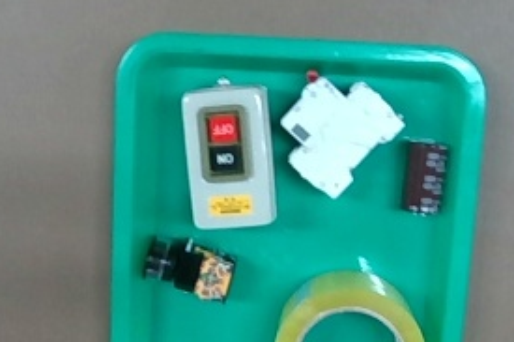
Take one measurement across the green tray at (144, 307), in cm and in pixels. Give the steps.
True size ≈ 26.5 cm
Edges: (110, 245), (470, 268)
Apparent size = √((470 - 110)² + (268 - 245)²) = 361 px
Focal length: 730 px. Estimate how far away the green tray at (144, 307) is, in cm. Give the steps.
Distance = focal length · true size / apparent size = 730 · 26.5 / 361 = 53.6 cm
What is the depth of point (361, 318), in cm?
56.8
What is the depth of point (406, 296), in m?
0.562
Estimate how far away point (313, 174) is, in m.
0.516
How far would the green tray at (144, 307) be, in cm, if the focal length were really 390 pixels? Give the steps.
Distance = focal length · true size / apparent size = 390 · 26.5 / 361 = 28.6 cm
